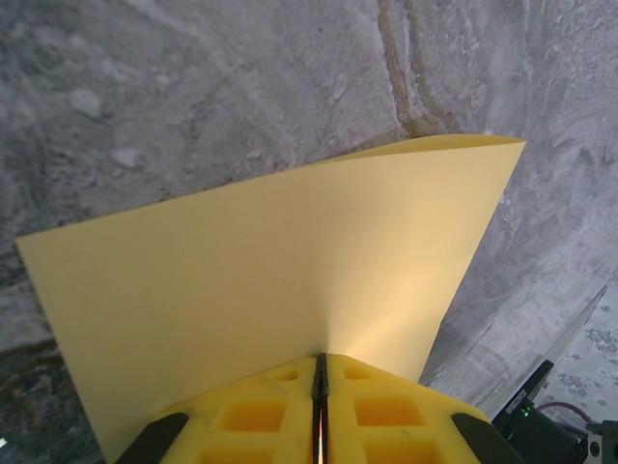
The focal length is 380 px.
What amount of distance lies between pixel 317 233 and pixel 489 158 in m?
0.053

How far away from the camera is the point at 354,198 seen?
0.071m

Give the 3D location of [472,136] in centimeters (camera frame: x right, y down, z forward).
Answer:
(3.8, -2.3, 9.1)

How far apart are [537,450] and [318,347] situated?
1.449ft

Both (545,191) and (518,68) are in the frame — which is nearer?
(518,68)

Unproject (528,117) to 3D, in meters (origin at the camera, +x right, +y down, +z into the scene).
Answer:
(0.064, -0.034, 0.112)

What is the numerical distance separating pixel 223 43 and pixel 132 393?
52 mm

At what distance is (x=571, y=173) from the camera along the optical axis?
0.169 metres

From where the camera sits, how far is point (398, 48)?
2.52 inches

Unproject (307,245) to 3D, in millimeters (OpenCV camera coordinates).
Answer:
(-1, 2, 68)

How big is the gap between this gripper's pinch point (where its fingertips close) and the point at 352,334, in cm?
1.3

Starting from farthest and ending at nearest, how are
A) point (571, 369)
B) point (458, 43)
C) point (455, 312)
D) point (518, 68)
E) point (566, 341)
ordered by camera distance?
point (571, 369), point (566, 341), point (455, 312), point (518, 68), point (458, 43)

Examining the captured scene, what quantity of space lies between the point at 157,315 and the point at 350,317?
0.151 feet

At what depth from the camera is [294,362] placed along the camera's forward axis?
0.082 meters

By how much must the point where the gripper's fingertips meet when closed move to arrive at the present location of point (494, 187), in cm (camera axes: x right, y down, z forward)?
(4.8, -4.7, 1.0)

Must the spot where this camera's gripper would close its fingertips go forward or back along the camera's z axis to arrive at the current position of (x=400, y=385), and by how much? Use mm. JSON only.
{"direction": "back", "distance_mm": 21}

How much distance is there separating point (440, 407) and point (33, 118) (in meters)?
0.069

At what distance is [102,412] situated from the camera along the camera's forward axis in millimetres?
56

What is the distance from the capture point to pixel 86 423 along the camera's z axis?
0.184ft

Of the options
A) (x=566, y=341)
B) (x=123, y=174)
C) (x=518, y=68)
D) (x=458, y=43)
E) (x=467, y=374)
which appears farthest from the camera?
(x=566, y=341)

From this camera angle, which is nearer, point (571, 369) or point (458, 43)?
point (458, 43)

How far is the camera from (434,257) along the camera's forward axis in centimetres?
10.1

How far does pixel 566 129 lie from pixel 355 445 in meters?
0.139

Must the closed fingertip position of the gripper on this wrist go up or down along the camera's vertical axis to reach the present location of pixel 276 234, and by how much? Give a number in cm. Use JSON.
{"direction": "up", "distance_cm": 3.5}

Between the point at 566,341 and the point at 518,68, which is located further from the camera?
the point at 566,341

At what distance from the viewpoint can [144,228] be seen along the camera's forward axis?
0.158 ft

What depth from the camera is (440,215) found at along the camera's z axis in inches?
3.63
